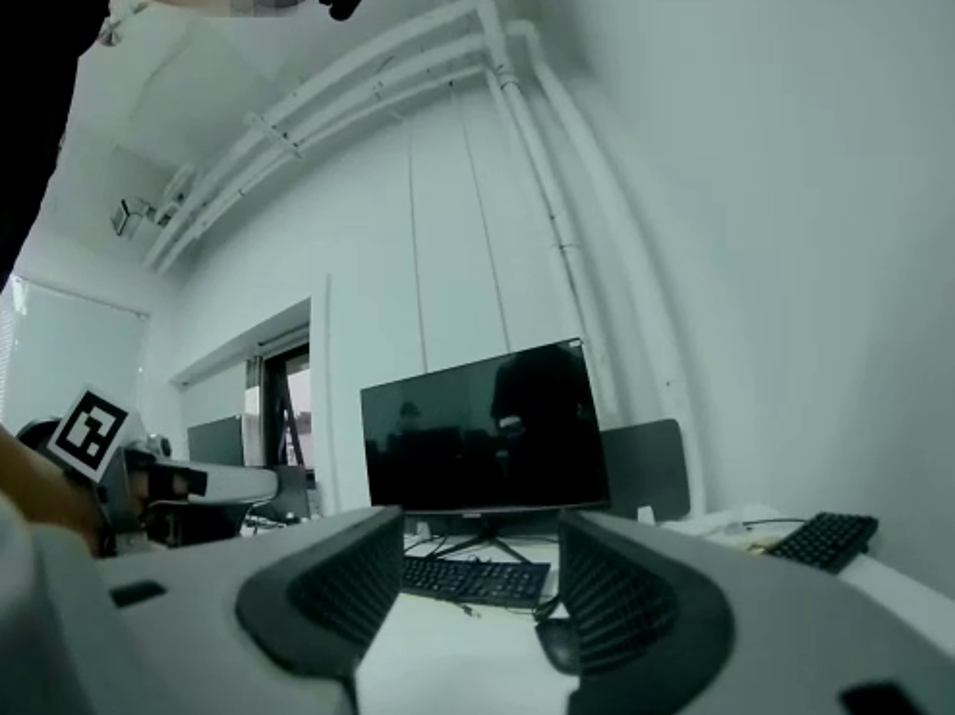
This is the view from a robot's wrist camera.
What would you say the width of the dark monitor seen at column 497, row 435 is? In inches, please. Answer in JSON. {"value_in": 13.8}
